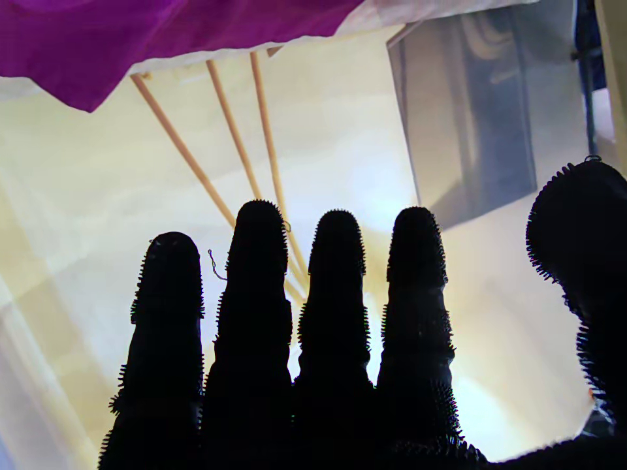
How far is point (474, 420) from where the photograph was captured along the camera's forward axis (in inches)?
31.38

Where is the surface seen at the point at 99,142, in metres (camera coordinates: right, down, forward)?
(-0.269, -0.116, 0.461)

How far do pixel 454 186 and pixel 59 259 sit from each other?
67.7 centimetres

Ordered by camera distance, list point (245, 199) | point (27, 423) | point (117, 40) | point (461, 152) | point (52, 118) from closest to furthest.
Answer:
1. point (117, 40)
2. point (27, 423)
3. point (52, 118)
4. point (245, 199)
5. point (461, 152)

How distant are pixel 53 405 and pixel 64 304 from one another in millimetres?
109

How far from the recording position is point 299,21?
0.416 meters

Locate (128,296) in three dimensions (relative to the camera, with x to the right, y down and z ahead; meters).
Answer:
(-0.233, 0.078, 0.461)

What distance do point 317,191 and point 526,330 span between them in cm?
67.7

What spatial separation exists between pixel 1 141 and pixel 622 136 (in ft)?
2.103

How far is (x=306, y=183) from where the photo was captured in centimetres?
59.1

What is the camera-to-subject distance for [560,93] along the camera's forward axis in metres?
0.828

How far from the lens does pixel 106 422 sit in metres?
0.416

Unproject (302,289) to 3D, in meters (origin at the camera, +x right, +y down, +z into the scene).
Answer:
(-0.018, 0.090, 0.592)

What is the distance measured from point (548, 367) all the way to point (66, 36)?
1.161 m

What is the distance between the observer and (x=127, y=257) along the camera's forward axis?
470 mm

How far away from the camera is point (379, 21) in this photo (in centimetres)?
52.8

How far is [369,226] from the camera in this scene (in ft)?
2.150

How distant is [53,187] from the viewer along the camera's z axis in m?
0.440

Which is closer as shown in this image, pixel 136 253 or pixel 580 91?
pixel 136 253

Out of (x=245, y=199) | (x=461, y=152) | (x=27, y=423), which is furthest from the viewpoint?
(x=461, y=152)

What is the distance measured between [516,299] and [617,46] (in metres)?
0.690

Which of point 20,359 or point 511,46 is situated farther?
point 511,46

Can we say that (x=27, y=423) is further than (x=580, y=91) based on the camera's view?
No
